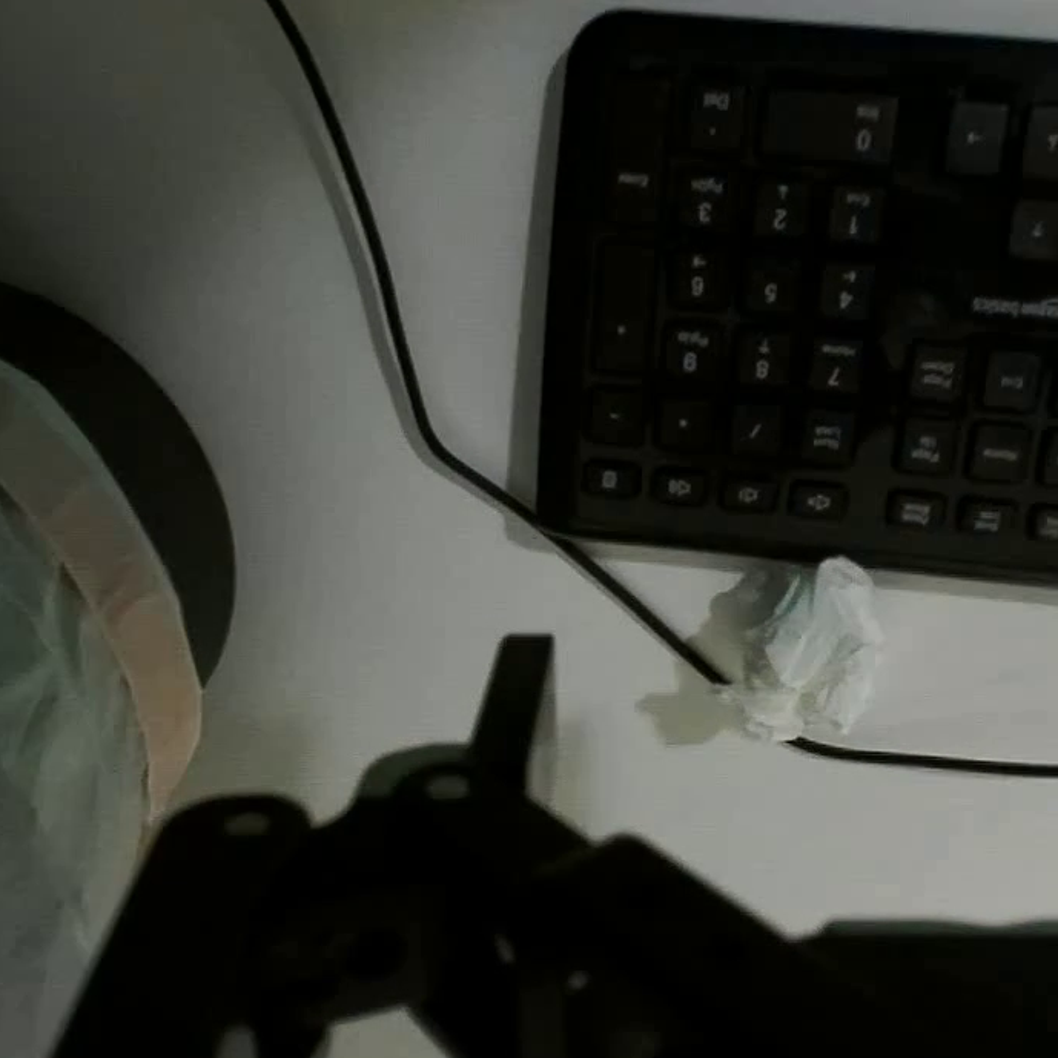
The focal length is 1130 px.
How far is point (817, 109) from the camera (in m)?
0.278
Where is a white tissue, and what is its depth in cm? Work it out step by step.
Position in the image: (803, 693)
Edges: (784, 741), (829, 559)
Span in the image = √((829 − 784)² + (741 − 559)²) = 187 px
Actual span ≈ 5.2 cm
Depth = focal length × actual span ÷ span in the image = 1130 × 5.2 ÷ 187 = 31.4 cm
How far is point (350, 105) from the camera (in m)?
0.303
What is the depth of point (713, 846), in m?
0.375
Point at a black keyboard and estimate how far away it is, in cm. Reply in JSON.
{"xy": [1041, 312], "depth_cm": 28.8}
